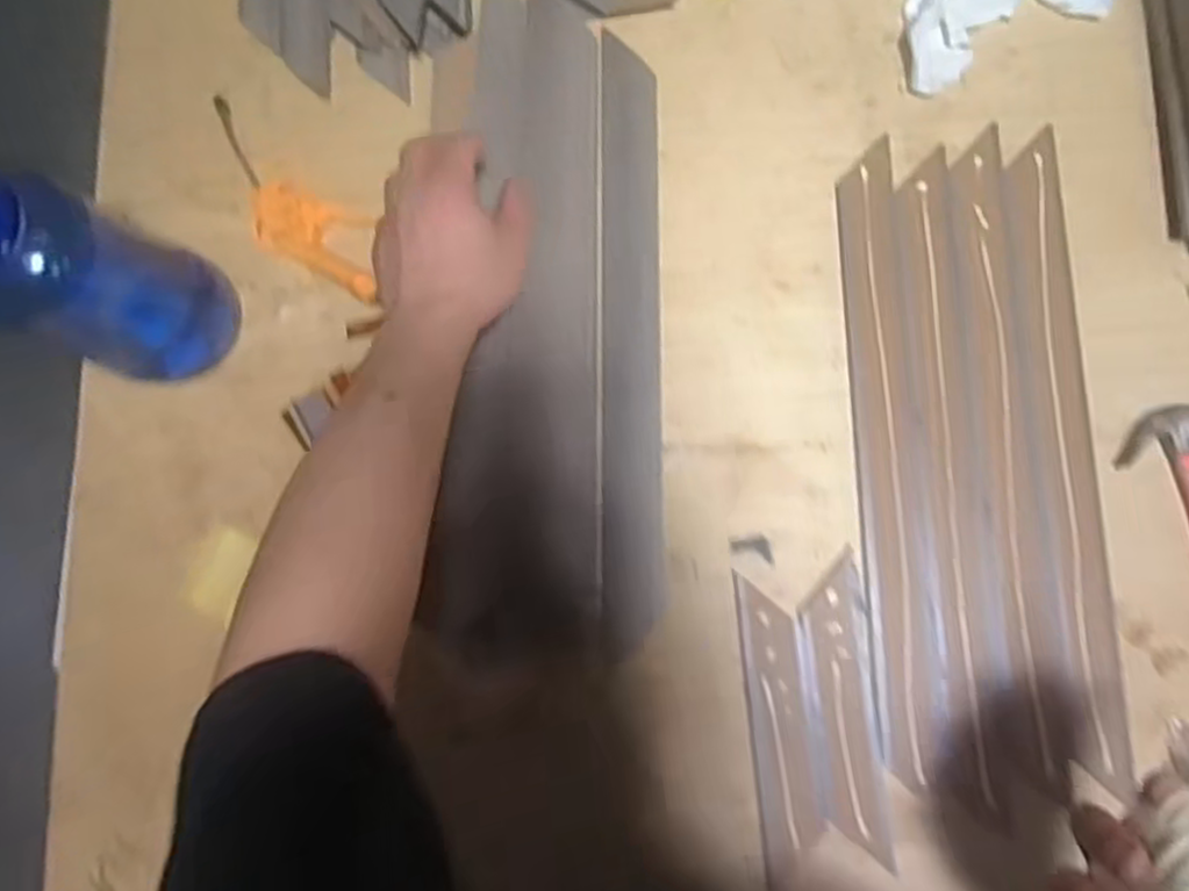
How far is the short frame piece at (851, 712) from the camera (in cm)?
61.4
